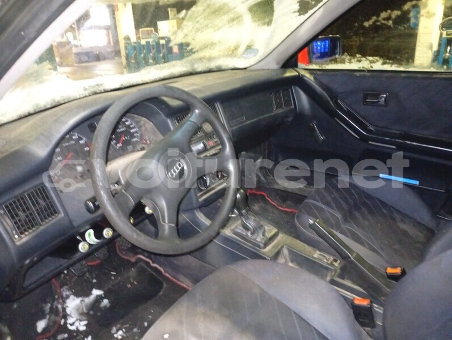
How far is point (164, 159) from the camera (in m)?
0.773
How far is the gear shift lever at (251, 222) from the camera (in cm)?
123.4
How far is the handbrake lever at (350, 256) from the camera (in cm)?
100.9
